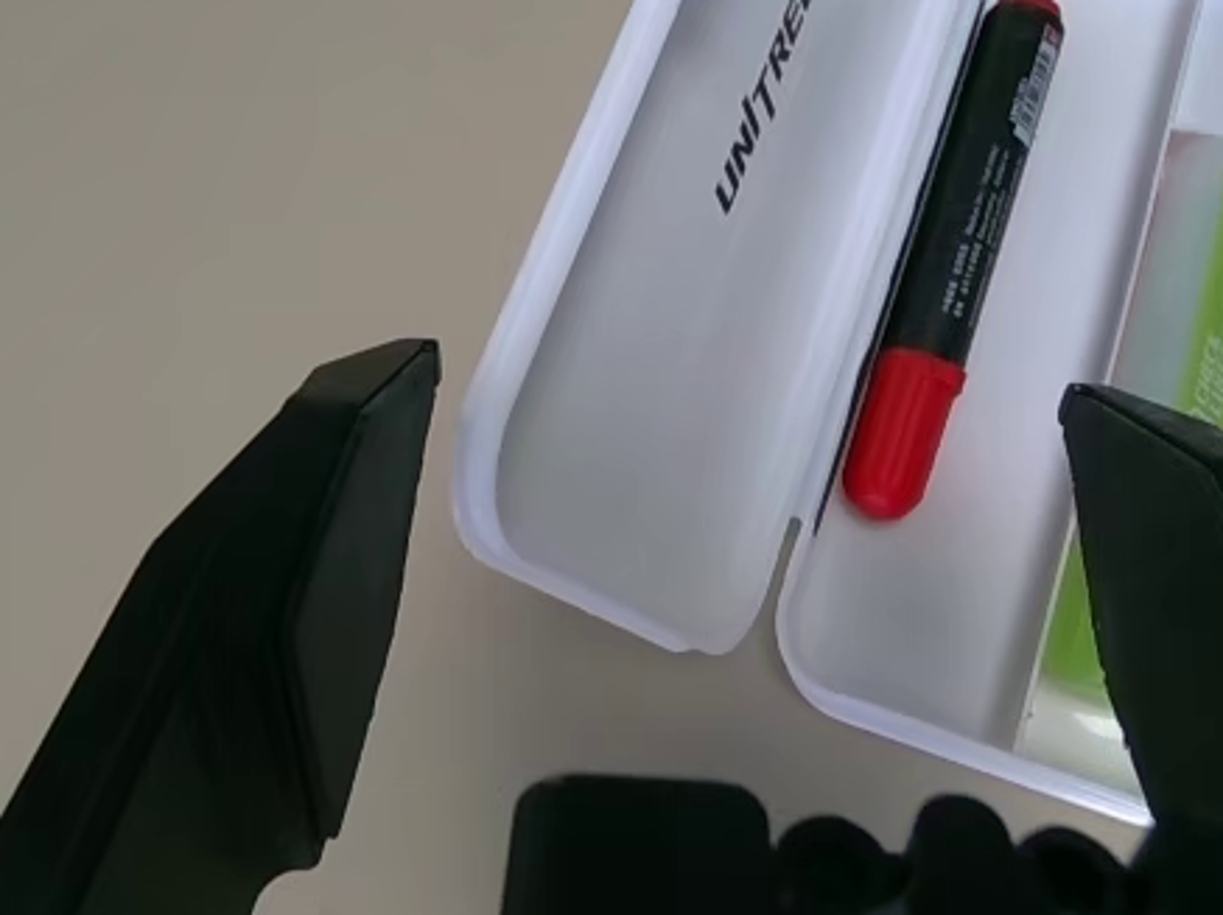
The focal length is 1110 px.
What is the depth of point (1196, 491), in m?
0.095
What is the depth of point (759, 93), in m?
0.207
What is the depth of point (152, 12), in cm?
33.4
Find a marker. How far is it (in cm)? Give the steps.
Position in the image: (952, 261)
Opposite edges: (910, 242), (993, 269)
Apparent size = sqrt((993 - 910)^2 + (269 - 242)^2) = 87 px
True size ≈ 1.8 cm
Depth = focal length * true size / apparent size = 1110 * 1.8 / 87 = 23.0 cm
